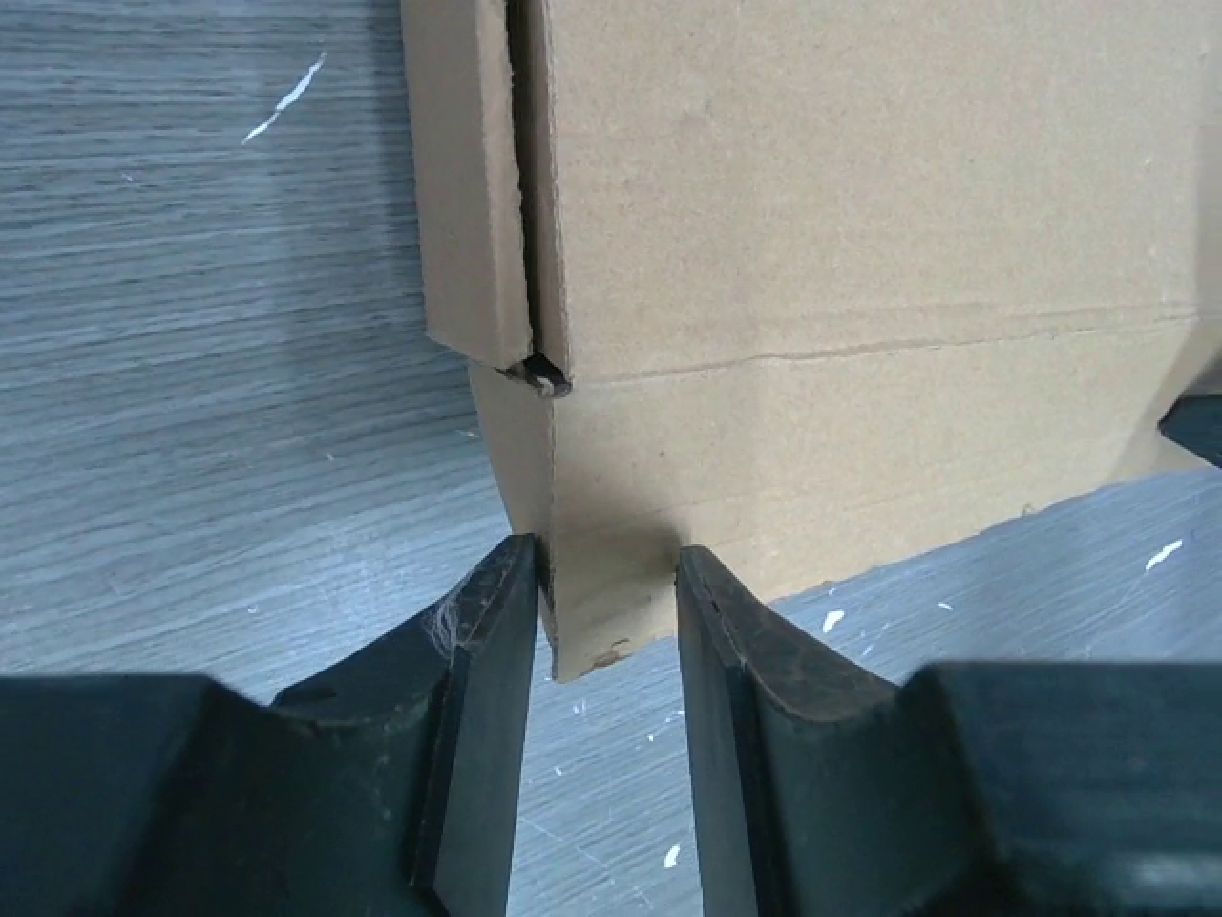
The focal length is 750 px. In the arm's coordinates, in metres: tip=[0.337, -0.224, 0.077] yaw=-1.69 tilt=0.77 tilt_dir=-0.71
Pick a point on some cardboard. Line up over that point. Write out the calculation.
Cardboard: pixel (871, 262)
Where the gripper would land: (600, 546)
Gap right in the image ≈ 0.052 m
Gap up in the image ≈ 0.056 m
Image right, in the arm's axes = (cos(yaw), sin(yaw)) = (cos(-1.69), sin(-1.69)) = (-0.119, -0.993)
Image up, in the arm's axes = (-sin(yaw), cos(yaw)) = (0.993, -0.119)
Move = gap right × image right + gap up × image up = 0.052 × (-0.119, -0.993) + 0.056 × (0.993, -0.119) = (0.049, -0.058) m
Goal = tip + move = (0.337, -0.224) + (0.049, -0.058) = (0.386, -0.282) m
Distance to move = √(0.049² + (-0.058)²) = 0.076 m
Lined up before moving (within 0.02 m)? 0.076 ≥ 0.02, so no
